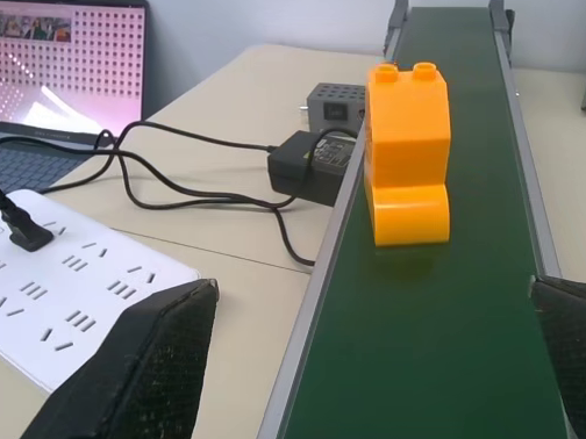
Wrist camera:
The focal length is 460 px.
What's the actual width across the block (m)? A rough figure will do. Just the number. 0.04
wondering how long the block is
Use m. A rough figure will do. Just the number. 0.08
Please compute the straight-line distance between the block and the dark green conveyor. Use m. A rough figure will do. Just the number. 0.09
